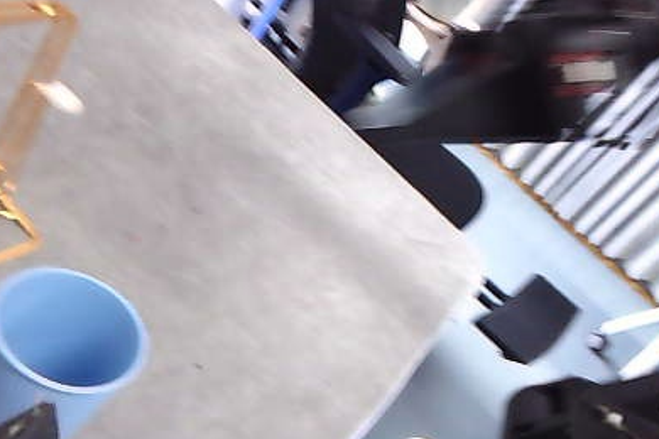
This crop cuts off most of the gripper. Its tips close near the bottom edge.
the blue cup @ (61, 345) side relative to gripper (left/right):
Left.
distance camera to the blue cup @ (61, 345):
45.9 centimeters.
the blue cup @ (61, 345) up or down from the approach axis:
Down.
